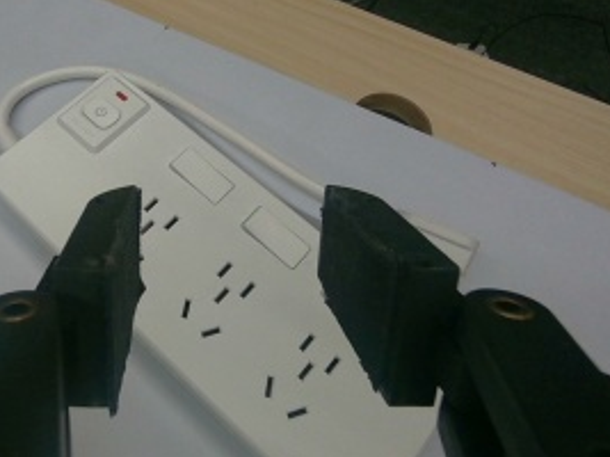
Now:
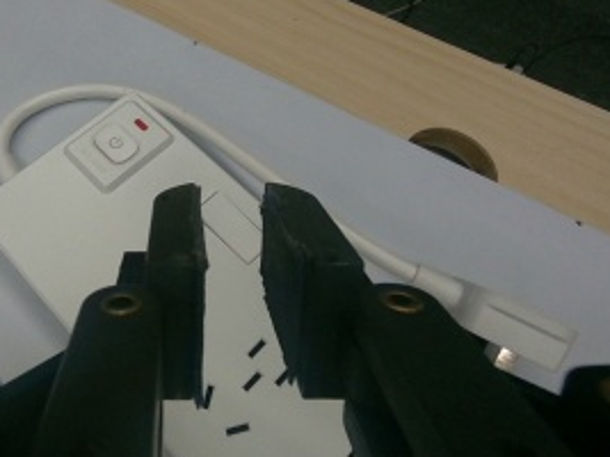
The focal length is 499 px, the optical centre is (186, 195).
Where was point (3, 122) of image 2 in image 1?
[2, 101]
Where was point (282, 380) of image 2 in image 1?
[246, 293]
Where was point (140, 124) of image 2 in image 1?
[121, 96]
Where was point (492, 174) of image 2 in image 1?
[427, 130]
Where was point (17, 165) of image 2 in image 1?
[16, 136]
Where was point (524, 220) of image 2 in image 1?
[449, 164]
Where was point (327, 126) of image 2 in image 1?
[283, 93]
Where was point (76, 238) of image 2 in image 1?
[71, 191]
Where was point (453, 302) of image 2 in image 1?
hidden
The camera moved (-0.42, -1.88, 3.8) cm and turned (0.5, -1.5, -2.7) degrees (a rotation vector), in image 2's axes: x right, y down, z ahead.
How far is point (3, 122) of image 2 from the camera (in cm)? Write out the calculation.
Match in image 1: (2, 101)
Lens distortion: small
Without the rotation = (2, 101) rotated by (-0.5, 1.5, 2.7) degrees = (21, 98)
Parallax in y = 98 - 122 = -24 px
Pixels from centre = 98 - 195 = -97 px
Depth = (focal length * move down - pixels from centre * move ahead) / parallax = (499 * (-1.88) - (-97) * 3.8) / (-24) = (-938.12 - (-368.6)) / (-24) = -569.52 / (-24) = 23.7 cm
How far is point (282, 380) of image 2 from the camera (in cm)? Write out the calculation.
Match in image 1: (246, 293)
Lens distortion: small
Without the rotation = (246, 293) rotated by (-0.5, 1.5, 2.7) degrees = (255, 301)
Parallax in y = 301 - 380 = -79 px
Pixels from centre = 301 - 195 = 106 px
Depth = (focal length * move down - pixels from centre * move ahead) / parallax = (499 * (-1.88) - 106 * 3.8) / (-79) = (-938.12 - 402.8) / (-79) = -1340.92 / (-79) = 17.0 cm
